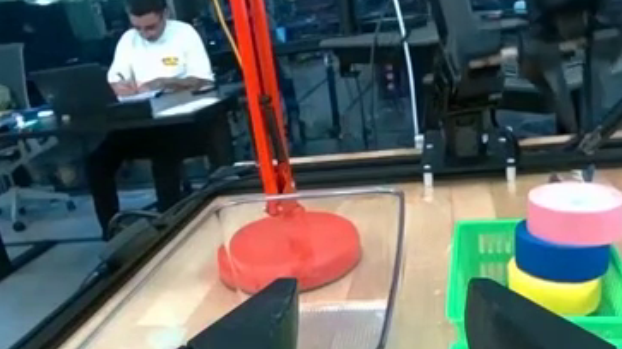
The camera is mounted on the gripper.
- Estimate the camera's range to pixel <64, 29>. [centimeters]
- 374 centimeters
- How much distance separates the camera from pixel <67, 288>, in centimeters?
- 271 centimeters
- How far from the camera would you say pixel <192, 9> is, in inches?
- 139 inches
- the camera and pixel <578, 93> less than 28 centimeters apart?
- No
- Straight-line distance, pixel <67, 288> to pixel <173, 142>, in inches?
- 36 inches
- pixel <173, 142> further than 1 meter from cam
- Yes
